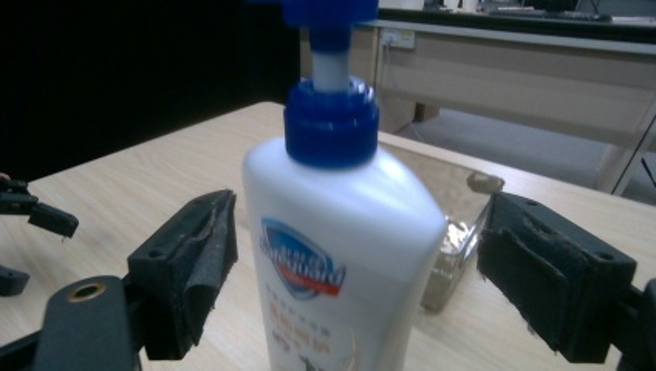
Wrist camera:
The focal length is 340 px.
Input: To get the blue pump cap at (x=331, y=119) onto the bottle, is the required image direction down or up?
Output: Down.
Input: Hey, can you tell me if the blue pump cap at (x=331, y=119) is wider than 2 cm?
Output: Yes.
